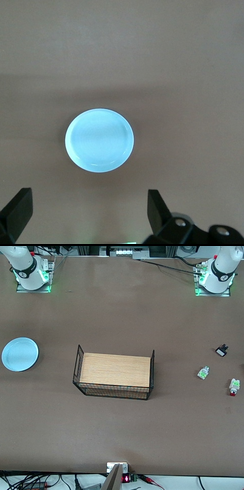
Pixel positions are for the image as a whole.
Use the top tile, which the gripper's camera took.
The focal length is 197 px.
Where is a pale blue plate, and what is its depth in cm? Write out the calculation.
Pixel: (100, 140)
Edge pixels: (65, 140), (133, 140)
Size in the image = 133 - 65 = 68 px
True size ≈ 18.4 cm
Distance = focal length · true size / size in the image = 197 · 18.4 / 68 = 53.3 cm
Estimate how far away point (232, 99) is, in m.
0.53
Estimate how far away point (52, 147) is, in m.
0.54
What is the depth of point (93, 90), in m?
0.51
